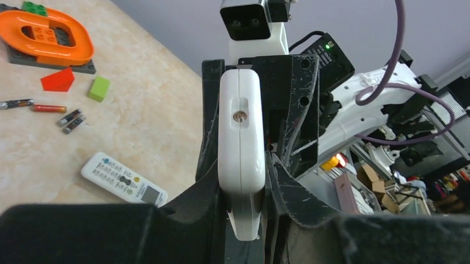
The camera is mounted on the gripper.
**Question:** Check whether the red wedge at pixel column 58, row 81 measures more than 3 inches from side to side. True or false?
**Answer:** false

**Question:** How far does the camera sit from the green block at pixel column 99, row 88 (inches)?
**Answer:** 19.4

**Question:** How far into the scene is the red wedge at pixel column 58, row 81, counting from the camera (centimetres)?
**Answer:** 43.9

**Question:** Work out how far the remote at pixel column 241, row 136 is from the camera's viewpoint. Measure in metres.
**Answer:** 0.101

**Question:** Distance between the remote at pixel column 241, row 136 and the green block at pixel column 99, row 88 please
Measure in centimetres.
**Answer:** 48.0

